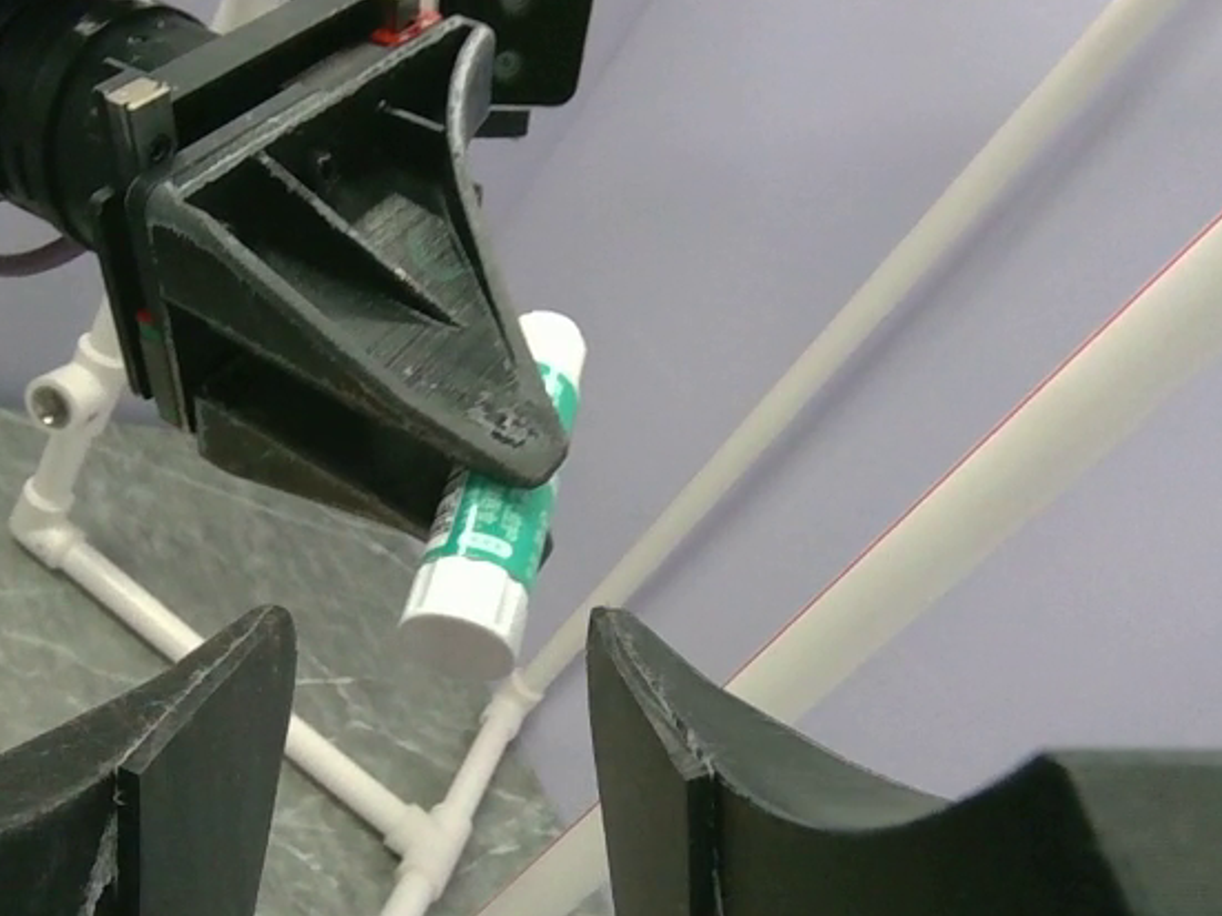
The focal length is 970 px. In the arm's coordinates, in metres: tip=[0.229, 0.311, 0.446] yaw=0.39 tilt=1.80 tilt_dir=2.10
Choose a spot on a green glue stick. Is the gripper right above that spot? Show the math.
Green glue stick: pixel (471, 593)
Going straight down, the gripper lands at: (441, 633)
Offset right in the picture: about 0.000 m
Offset up in the picture: about 0.002 m
Picture right, in the arm's axes = (cos(yaw), sin(yaw)) = (cos(0.39), sin(0.39)) = (0.925, 0.380)
Picture up, in the arm's axes = (-sin(yaw), cos(yaw)) = (-0.380, 0.925)
Move = offset right * picture right + offset up * picture up = 0.000 * (0.925, 0.380) + 0.002 * (-0.380, 0.925) = (-0.001, 0.002) m
Target = tip + move = (0.229, 0.311) + (-0.001, 0.002) = (0.228, 0.313) m
Distance to move = sqrt((-0.001)^2 + 0.002^2) = 0.002 m
Lined up (within 0.02 m)? 0.002 < 0.02, so yes
